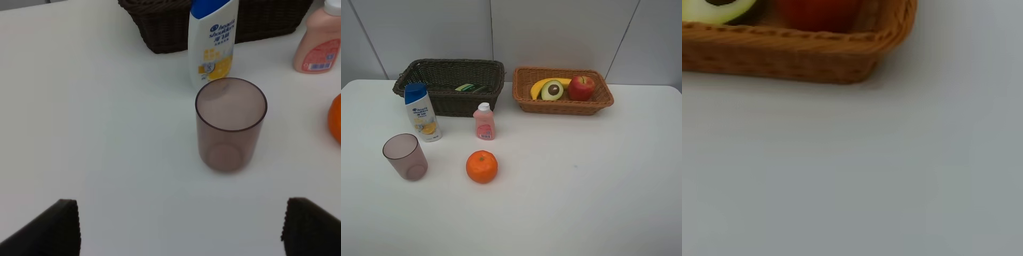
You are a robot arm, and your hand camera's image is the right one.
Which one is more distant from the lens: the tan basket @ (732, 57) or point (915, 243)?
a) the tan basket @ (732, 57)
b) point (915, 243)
a

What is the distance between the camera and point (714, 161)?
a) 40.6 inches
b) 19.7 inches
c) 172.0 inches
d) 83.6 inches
b

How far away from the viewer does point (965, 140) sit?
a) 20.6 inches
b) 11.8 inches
a

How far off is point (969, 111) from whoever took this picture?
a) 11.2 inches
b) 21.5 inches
b

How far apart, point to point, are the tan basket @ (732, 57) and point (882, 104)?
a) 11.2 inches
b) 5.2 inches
b

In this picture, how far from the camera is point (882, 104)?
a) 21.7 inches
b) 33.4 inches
a

